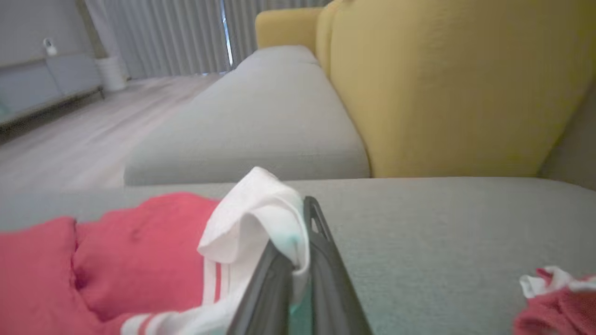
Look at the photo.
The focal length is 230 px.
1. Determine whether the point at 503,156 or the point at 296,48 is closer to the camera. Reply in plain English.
The point at 503,156, by the look of it.
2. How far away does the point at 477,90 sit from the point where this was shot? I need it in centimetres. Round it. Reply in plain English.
It's roughly 34 centimeters from the lens.
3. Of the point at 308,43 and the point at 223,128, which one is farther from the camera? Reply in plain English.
That would be the point at 308,43.
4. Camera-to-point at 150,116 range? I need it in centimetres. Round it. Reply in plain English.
The camera is 183 centimeters from the point at 150,116.
